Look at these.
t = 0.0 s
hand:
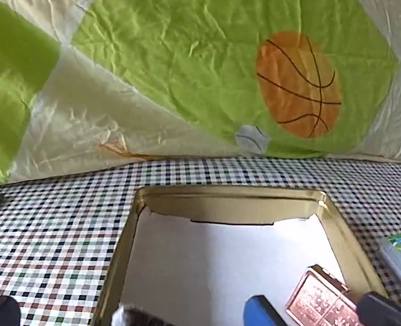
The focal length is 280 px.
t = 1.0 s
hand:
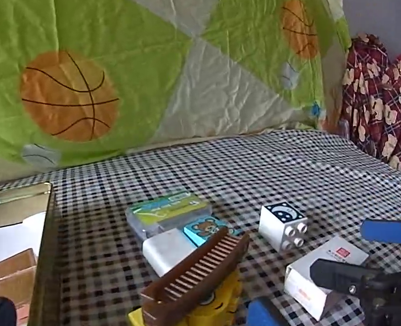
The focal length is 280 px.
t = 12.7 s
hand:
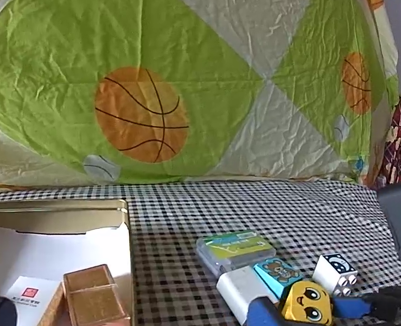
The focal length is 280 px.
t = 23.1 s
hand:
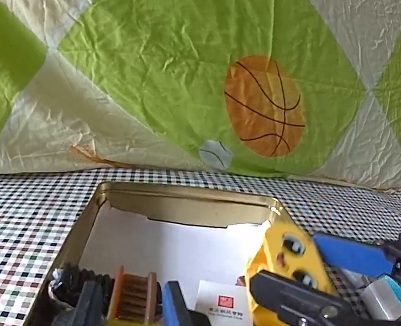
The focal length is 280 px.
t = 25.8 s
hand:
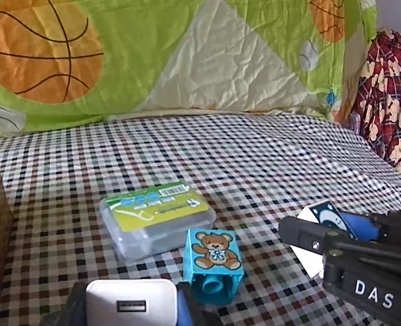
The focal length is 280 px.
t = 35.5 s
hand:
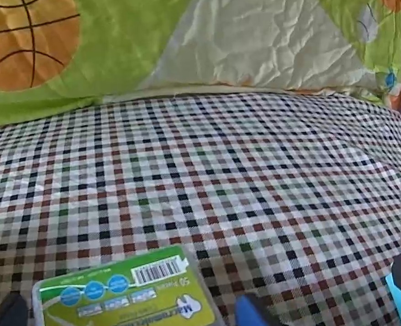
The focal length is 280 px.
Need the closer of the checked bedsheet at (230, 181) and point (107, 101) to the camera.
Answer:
the checked bedsheet at (230, 181)
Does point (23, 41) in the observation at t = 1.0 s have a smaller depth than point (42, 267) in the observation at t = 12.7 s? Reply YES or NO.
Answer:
NO
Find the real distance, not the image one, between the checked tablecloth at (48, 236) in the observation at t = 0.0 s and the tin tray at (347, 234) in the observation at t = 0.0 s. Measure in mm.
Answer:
roughly 301 mm
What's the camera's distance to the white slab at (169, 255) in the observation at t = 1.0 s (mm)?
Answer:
roughly 206 mm
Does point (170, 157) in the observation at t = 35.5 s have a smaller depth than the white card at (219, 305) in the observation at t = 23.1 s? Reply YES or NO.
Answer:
NO
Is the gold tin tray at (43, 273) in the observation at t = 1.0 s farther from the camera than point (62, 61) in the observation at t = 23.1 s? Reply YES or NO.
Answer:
NO
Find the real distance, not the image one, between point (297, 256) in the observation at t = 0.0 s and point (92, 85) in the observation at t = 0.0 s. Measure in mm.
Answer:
roughly 319 mm
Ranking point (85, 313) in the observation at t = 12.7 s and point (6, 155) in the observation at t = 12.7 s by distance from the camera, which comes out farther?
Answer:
point (6, 155) in the observation at t = 12.7 s
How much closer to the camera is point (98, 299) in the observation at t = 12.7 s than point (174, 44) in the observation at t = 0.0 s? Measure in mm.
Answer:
148 mm
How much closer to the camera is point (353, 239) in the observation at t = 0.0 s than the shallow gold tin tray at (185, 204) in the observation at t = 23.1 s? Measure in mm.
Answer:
93 mm
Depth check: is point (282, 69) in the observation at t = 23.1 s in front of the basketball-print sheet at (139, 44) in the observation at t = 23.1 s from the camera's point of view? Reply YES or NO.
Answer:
NO
